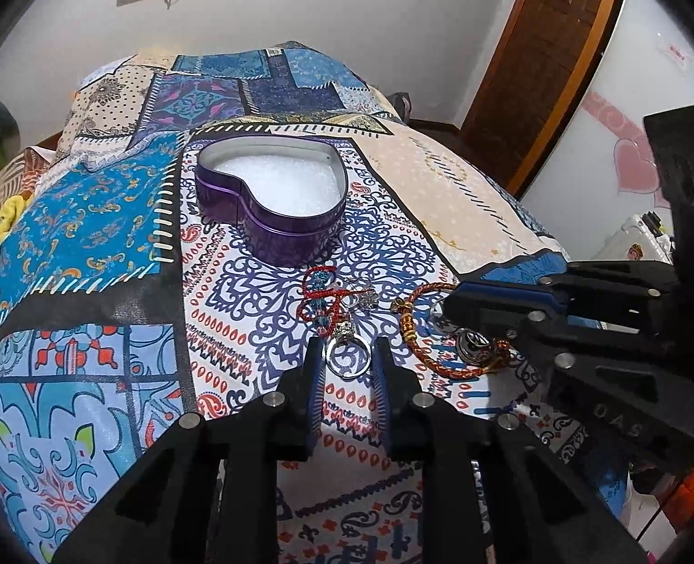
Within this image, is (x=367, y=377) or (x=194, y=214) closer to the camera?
(x=367, y=377)

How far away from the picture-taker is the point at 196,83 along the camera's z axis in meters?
0.395

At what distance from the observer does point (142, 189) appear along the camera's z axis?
178mm

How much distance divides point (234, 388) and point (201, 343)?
0.030 meters

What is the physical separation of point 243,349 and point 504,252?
207mm

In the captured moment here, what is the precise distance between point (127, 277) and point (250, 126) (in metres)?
0.195

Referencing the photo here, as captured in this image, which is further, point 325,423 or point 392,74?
point 392,74

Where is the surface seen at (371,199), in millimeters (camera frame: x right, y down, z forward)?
(19, -64, 213)

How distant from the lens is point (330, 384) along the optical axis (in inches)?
4.48

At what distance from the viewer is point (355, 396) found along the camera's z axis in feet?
0.368

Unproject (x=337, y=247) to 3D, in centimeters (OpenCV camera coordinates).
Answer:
(-0.6, -2.1, 17.1)

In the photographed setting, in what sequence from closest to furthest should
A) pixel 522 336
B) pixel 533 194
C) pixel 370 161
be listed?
1. pixel 522 336
2. pixel 370 161
3. pixel 533 194

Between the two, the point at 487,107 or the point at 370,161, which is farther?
the point at 487,107

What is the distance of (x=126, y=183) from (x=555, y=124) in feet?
4.162

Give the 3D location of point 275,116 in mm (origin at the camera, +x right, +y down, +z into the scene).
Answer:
(-80, -183, 266)

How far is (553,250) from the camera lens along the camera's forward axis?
10.08 inches

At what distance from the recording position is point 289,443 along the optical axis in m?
0.066

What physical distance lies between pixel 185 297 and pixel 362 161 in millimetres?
197

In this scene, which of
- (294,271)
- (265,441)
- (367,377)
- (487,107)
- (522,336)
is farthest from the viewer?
(487,107)

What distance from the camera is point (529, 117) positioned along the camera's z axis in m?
1.263

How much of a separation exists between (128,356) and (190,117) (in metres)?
0.429

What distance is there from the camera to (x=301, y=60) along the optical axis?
54.3 cm

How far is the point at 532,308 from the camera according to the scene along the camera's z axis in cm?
9.6
